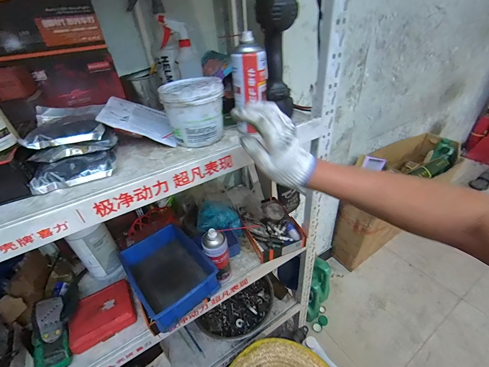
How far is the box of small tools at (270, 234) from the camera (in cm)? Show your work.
Endpoints: (262, 200), (290, 252)
True span ≈ 20.1 cm
Span in the image = √((290 - 262)² + (252 - 200)²) = 59 px
Focal length ≈ 240 px
Depth = focal length · true span / span in the image = 240 · 20.1 / 59 = 81.8 cm
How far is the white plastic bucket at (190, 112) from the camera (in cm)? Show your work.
Endpoints: (190, 78), (190, 148)
True span ≈ 14.1 cm
Span in the image = 148 - 78 = 70 px
Depth = focal length · true span / span in the image = 240 · 14.1 / 70 = 48.3 cm
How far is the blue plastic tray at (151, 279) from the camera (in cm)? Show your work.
Endpoints: (143, 239), (192, 310)
True span ≈ 23.0 cm
Span in the image = √((192 - 143)² + (310 - 239)²) = 86 px
Depth = focal length · true span / span in the image = 240 · 23.0 / 86 = 64.2 cm
